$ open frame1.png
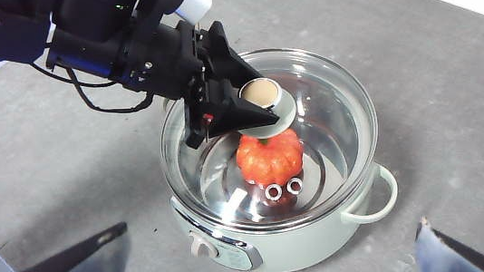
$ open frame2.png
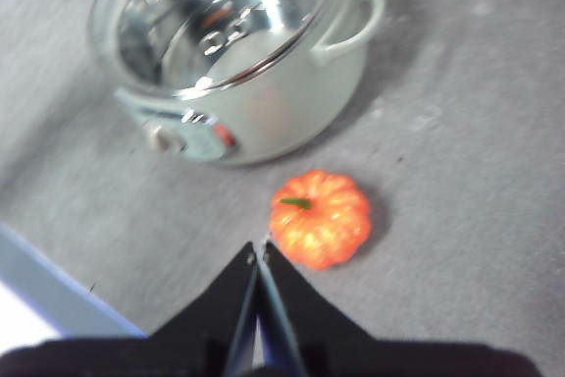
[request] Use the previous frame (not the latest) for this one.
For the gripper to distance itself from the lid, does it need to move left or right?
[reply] Left
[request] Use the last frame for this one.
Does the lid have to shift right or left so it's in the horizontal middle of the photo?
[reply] Right
